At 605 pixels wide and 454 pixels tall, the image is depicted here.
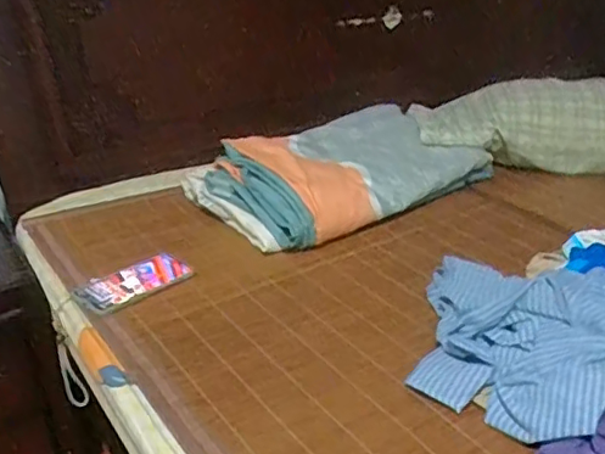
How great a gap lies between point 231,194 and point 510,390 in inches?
23.95

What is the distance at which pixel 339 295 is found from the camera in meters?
0.98

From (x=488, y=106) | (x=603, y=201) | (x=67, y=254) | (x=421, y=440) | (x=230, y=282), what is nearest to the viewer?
(x=421, y=440)

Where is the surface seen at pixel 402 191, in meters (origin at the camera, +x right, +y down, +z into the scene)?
(0.178, -0.063, 1.201)

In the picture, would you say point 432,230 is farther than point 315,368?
Yes

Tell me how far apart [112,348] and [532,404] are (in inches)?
19.88

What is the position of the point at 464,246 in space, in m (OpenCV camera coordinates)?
(0.267, 0.032, 1.100)

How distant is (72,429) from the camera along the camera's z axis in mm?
1128

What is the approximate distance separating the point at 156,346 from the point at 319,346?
206 millimetres

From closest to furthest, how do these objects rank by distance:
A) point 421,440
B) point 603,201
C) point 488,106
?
point 421,440 < point 603,201 < point 488,106

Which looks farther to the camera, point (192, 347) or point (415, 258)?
point (415, 258)

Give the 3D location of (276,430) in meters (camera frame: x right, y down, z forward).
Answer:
(-0.028, 0.222, 0.732)

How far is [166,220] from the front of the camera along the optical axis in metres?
1.14

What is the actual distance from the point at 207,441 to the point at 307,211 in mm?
473

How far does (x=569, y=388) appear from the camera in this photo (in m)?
0.68

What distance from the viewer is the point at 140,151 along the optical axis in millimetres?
1350

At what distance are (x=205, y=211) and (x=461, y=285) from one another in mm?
491

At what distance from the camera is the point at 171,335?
2.921 ft

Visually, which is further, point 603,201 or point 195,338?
point 603,201

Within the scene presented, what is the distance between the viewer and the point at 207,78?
115.4 centimetres

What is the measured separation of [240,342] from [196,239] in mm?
282

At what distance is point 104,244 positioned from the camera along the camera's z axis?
1.10m

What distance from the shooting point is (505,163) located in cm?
133.9
